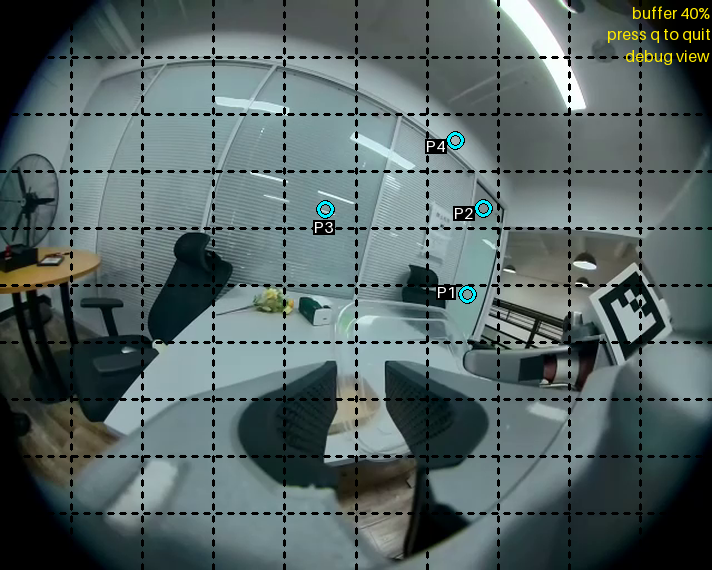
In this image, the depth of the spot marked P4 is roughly 134 cm.
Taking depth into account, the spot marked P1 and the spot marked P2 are 114 cm apart.
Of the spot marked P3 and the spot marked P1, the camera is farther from the spot marked P1.
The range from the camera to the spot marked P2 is 179 cm.
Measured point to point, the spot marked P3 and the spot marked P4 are 166 cm apart.
